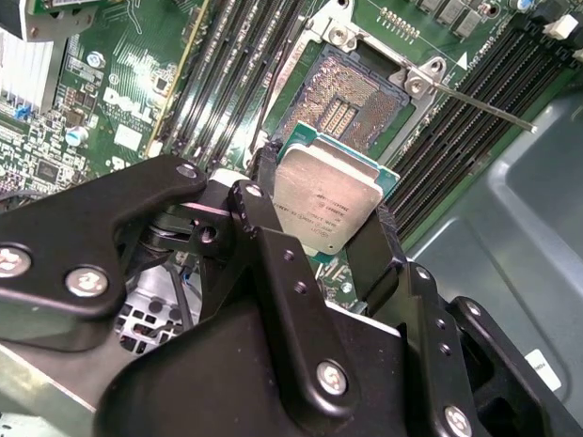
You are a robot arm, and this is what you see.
Out of point (x=317, y=231) and point (x=457, y=121), closest to the camera is point (x=317, y=231).
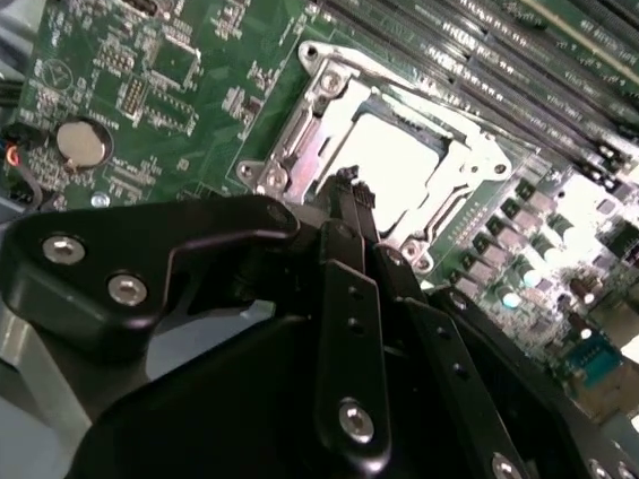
Out of point (x=573, y=123) and point (x=144, y=6), closest to the camera is point (x=144, y=6).
